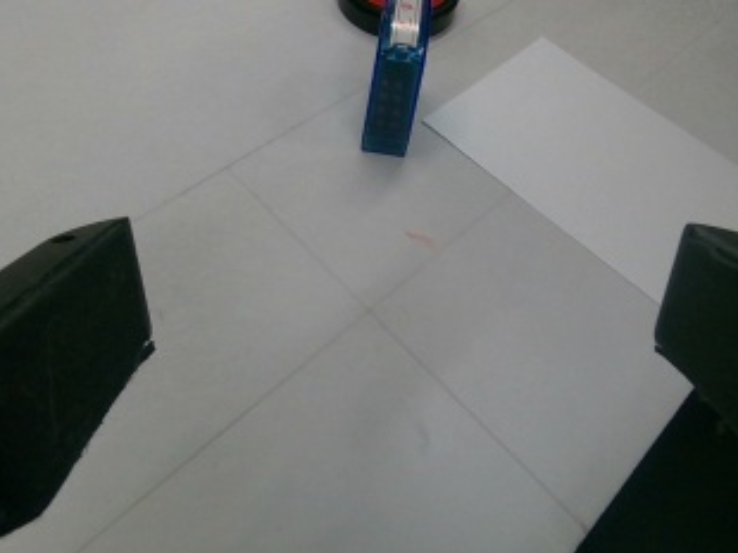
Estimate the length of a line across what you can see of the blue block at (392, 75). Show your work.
True size ≈ 1.8 cm
Endpoints: (374, 72), (419, 80)
Size in pixels = √((419 - 374)² + (80 - 72)²) = 46 px
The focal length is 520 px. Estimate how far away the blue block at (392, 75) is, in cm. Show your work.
Distance from the camera = focal length × true size / size in pixels = 520 × 1.8 / 46 = 20.3 cm
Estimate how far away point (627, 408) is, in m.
0.19
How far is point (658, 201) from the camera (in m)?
0.24
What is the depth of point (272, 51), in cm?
26.4
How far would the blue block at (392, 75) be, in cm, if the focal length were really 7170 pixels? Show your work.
Distance from the camera = focal length × true size / size in pixels = 7170 × 1.8 / 46 = 280.6 cm
